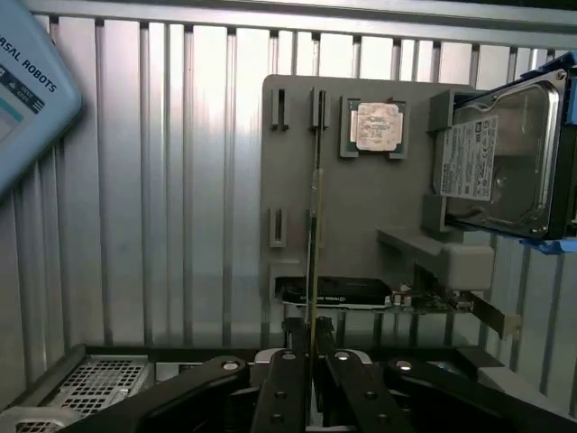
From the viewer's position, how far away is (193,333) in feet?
1.163

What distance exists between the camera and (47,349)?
1.142 feet

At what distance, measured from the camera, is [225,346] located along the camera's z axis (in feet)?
1.174

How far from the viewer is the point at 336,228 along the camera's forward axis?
1.138 feet

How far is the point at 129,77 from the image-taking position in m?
0.324

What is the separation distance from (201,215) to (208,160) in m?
0.053

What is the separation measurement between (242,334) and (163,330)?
79 millimetres

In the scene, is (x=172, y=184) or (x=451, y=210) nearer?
(x=451, y=210)

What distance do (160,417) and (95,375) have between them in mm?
292

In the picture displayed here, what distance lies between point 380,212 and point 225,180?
153mm

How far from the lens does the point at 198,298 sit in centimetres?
35.2

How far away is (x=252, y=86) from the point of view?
0.332 metres

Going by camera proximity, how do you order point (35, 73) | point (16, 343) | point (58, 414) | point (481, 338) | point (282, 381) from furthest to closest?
point (481, 338), point (16, 343), point (35, 73), point (58, 414), point (282, 381)

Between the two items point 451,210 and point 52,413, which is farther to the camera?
point 451,210

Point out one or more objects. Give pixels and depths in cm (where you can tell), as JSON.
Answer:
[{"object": "processor chip", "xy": [374, 126], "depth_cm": 32.5}, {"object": "holder", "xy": [361, 207], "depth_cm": 34.7}, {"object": "dark expansion card", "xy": [334, 293], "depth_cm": 28.3}, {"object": "silver hard drive", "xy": [496, 162], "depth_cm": 24.9}, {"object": "ram", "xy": [315, 225]}]

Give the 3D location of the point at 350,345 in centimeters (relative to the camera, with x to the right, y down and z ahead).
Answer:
(6.6, 13.0, 37.1)

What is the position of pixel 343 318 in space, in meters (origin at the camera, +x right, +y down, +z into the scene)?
(0.059, 0.102, 0.368)

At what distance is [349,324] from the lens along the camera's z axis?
1.213ft
